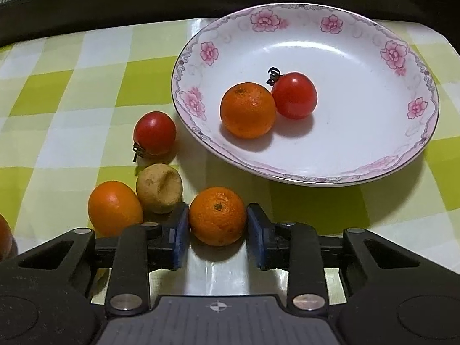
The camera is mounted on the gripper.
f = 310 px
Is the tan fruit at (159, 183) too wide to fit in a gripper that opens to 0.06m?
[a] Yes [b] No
[b]
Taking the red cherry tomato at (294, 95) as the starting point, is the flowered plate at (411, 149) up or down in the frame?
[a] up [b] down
[b]
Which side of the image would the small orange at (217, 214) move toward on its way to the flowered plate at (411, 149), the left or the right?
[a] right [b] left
[a]
